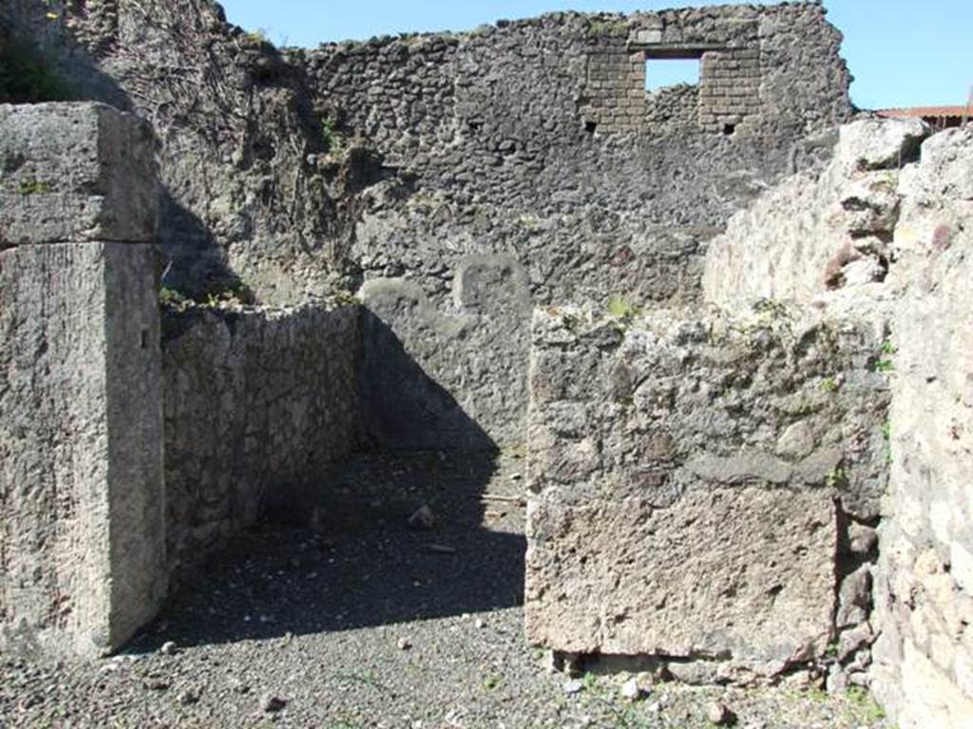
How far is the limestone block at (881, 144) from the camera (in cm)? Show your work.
Edge pixels: (838, 136), (930, 134)
True size ≈ 35.2 cm
Apparent size = sqrt((930 - 838)^2 + (136 - 134)^2) = 92 px
Focal length ≈ 990 px
Depth = focal length * true size / apparent size = 990 * 35.2 / 92 = 378.8 cm
